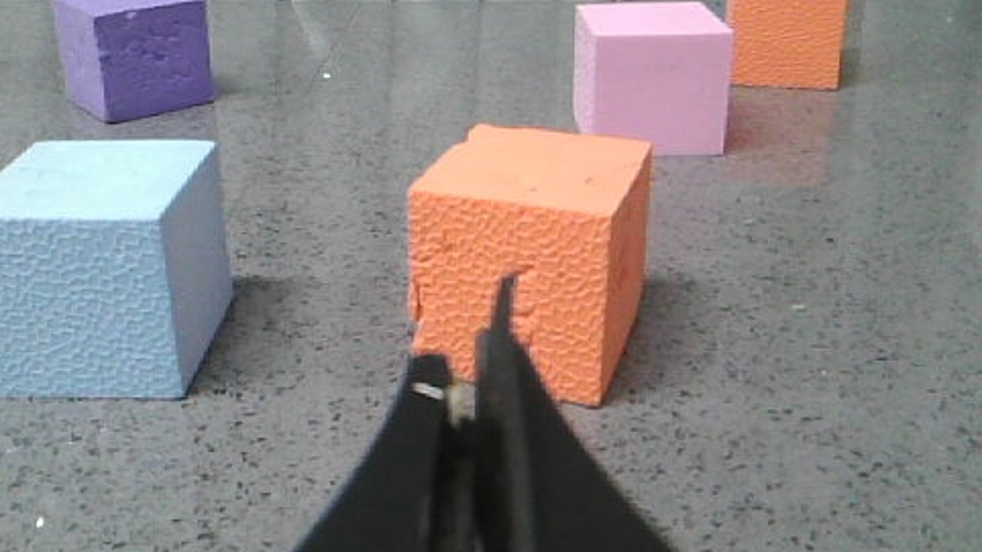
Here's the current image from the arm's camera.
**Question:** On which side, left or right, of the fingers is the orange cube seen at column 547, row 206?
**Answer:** It's right for the orange cube seen at column 547, row 206.

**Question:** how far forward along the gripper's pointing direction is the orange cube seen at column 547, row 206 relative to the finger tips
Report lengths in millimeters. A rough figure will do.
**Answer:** About 152 mm, forward only.

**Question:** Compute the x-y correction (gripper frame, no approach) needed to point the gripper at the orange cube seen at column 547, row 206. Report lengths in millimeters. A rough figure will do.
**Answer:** Move 22 mm right and 39 mm down.

